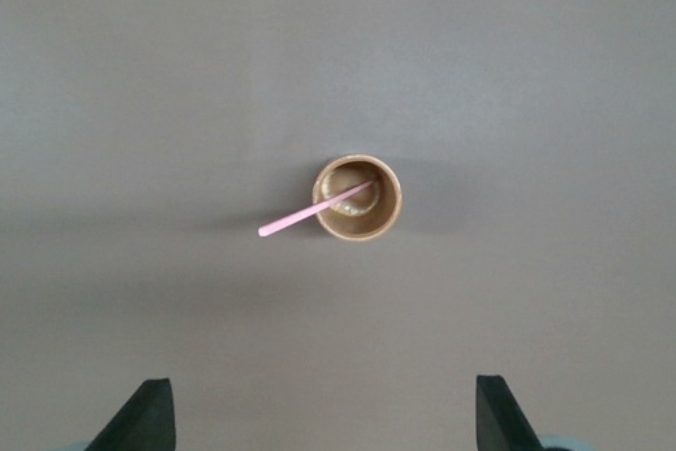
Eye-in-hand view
To come in line with the gripper, the pink chopstick @ (272, 227) has to travel across the image to the right.
To line up with the orange-brown cup @ (366, 213), the gripper should sidestep right.
